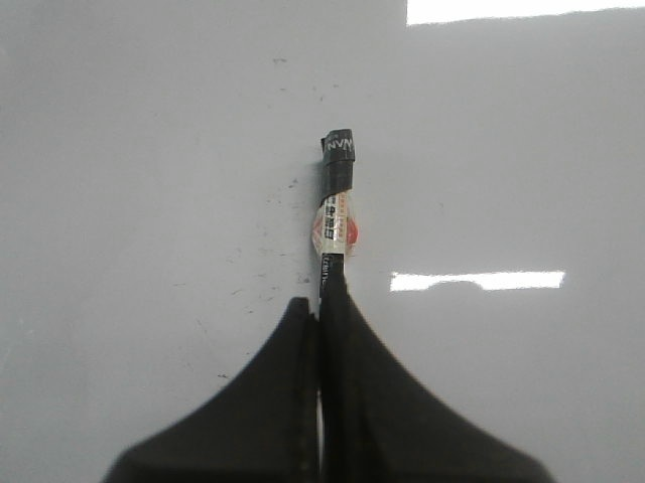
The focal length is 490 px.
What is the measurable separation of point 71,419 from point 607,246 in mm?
366

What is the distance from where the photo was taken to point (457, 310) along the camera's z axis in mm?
321

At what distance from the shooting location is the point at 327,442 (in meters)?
0.097

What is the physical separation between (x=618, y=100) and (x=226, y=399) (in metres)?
0.357

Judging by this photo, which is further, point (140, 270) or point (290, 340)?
point (140, 270)

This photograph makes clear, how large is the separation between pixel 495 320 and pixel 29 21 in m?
0.400

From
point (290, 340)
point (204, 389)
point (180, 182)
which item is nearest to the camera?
point (290, 340)

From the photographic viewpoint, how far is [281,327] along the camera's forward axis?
0.356 feet

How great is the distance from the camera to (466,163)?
33.8cm

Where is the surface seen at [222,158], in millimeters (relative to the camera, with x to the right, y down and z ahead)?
(-71, -43, 349)

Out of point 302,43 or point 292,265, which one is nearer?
point 292,265

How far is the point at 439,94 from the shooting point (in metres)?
0.348

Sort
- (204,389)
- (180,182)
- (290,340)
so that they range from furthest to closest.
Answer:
(180,182) > (204,389) > (290,340)

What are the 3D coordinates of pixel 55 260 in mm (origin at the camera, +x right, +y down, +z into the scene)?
(-185, 28, 344)

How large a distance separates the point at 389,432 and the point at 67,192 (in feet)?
1.136

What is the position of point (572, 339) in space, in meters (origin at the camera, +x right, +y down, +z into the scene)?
(0.157, 0.076, 0.313)

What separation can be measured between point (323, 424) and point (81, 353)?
0.287m

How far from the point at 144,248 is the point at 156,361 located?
0.251 feet

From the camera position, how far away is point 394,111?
0.348 meters

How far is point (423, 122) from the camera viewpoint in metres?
0.345

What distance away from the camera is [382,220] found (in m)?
0.335

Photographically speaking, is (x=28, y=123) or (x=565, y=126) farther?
(x=28, y=123)

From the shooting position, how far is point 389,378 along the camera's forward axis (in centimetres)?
8.4
